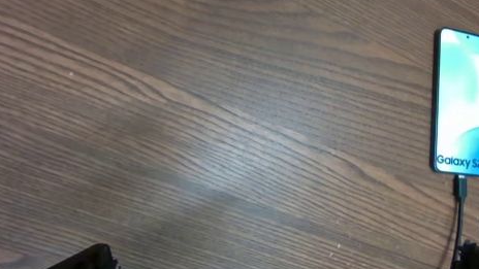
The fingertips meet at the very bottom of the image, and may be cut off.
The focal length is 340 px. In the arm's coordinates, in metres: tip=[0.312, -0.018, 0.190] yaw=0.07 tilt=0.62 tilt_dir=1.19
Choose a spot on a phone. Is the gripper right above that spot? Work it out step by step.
Phone: pixel (465, 102)
Spot straight below the gripper: (206, 206)
Gap right in the image ≈ 0.269 m
Gap up in the image ≈ 0.107 m
Image right, in the arm's axes = (cos(yaw), sin(yaw)) = (cos(0.07), sin(0.07)) = (0.998, 0.070)
Image up, in the arm's axes = (-sin(yaw), cos(yaw)) = (-0.070, 0.998)
Move = gap right × image right + gap up × image up = 0.269 × (0.998, 0.070) + 0.107 × (-0.070, 0.998) = (0.261, 0.126) m
Target = tip + move = (0.312, -0.018) + (0.261, 0.126) = (0.573, 0.108) m
Length of the move = √(0.261² + 0.126²) = 0.290 m
Lined up (within 0.02 m)? 0.290 ≥ 0.02, so no
